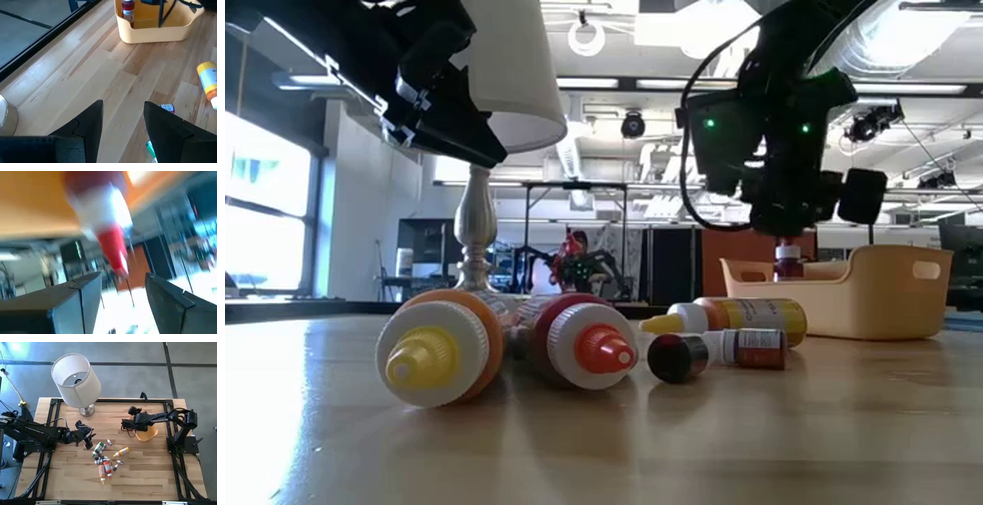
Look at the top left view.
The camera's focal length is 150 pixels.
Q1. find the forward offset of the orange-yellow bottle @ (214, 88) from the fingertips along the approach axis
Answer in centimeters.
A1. Close to 14.2 cm.

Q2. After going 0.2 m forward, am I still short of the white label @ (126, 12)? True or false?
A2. True.

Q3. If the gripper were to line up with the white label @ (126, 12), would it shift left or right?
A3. Right for the white label @ (126, 12).

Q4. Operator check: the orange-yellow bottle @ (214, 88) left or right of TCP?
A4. Right, as far as I can tell.

